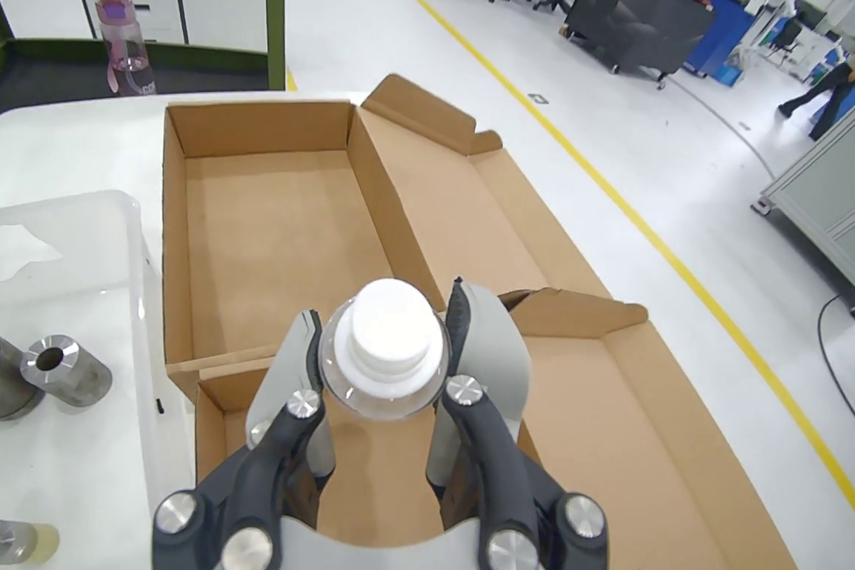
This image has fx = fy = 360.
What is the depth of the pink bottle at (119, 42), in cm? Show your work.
Actual size ≈ 7.4 cm
Edge pixels: (105, 45), (142, 38)
Size in pixels = √((142 - 105)² + (45 - 38)²) = 38 px
Depth = focal length × actual size / size in pixels = 360 × 7.4 / 38 = 70.1 cm
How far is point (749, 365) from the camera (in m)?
1.312
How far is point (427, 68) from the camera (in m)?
2.049
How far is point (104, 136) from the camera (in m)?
0.428
